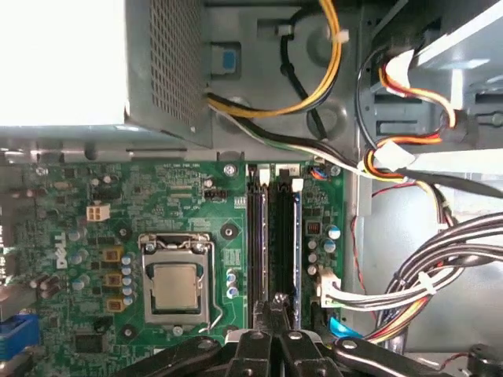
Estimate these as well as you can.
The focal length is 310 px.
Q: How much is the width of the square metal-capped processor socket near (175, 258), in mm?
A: roughly 46 millimetres
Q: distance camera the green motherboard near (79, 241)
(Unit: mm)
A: The camera is 222 millimetres from the green motherboard near (79, 241).
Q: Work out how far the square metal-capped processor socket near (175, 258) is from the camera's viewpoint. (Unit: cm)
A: Looks like 22 centimetres.
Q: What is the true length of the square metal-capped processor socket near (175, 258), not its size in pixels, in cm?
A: It's about 7 centimetres long.
